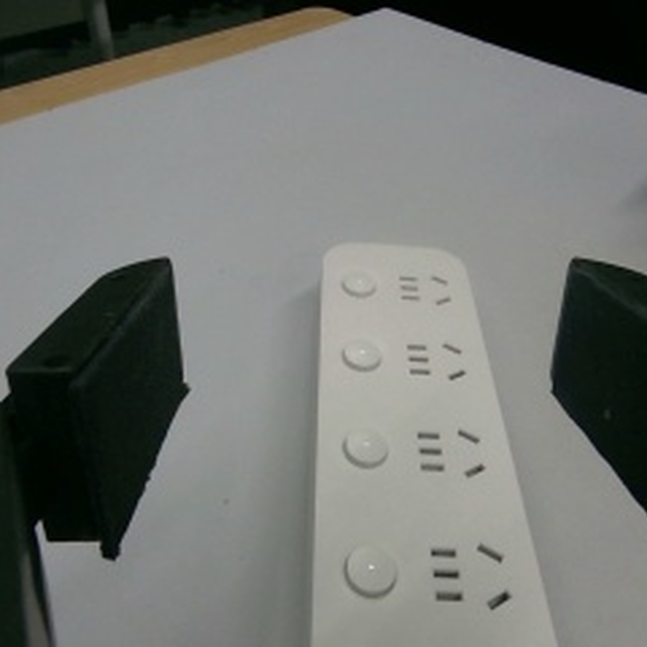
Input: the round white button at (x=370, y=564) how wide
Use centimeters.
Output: 1.4cm.
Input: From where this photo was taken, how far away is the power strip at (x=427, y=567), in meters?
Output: 0.173m.
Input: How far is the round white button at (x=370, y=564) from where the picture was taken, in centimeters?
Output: 17.0cm.
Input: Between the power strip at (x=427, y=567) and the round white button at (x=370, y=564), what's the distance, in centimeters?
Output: 1.7cm.
